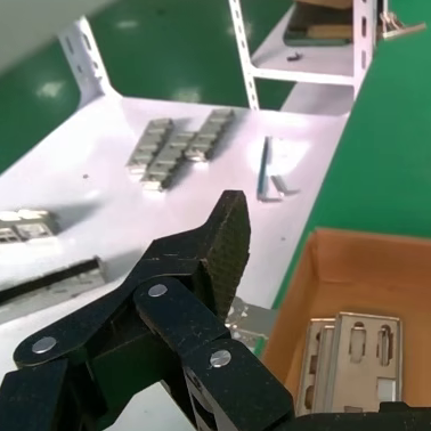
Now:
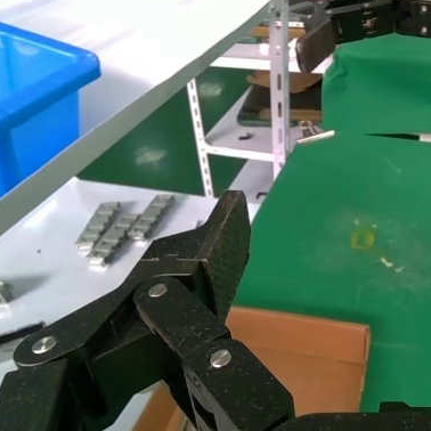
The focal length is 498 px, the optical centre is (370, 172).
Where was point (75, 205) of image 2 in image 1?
[121, 125]
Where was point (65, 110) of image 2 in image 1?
out of view
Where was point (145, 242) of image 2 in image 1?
[206, 163]
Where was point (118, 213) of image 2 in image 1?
[171, 131]
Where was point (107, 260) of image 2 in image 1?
[165, 185]
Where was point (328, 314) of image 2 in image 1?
out of view
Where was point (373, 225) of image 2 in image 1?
out of view
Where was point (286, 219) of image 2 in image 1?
[388, 124]
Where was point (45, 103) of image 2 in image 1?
out of view
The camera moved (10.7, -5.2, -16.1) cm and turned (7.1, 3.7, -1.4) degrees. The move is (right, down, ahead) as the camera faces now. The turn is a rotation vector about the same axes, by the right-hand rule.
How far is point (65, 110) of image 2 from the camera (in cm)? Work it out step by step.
Same point in image 1: out of view, so can't triangulate
Estimated depth: about 33.3 cm
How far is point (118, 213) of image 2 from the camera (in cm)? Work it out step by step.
Same point in image 1: (171, 131)
Lens distortion: small
With the camera's turn undone = (171, 131) rotated by (-7.1, -3.7, 1.4) degrees = (134, 187)
Shift in y = 187 - 213 = -26 px
Pixels from centre = 187 - 172 = 15 px
Depth = (focal length * move down - pixels from centre * move ahead) / shift = (498 * (-5.2) - 15 * (-16.1)) / (-26) = (-2589.6 - (-241.5)) / (-26) = -2348.1 / (-26) = 90.3 cm
